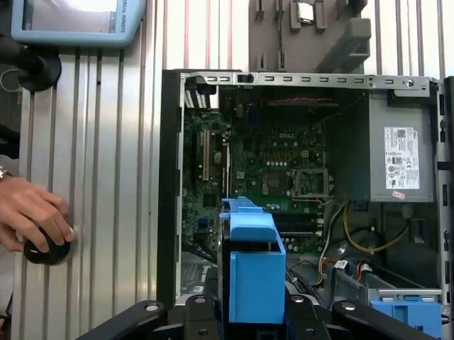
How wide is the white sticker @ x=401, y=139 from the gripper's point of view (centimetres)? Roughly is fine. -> Somewhere near 4 centimetres.
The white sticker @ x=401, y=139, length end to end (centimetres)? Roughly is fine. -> 8 centimetres end to end.
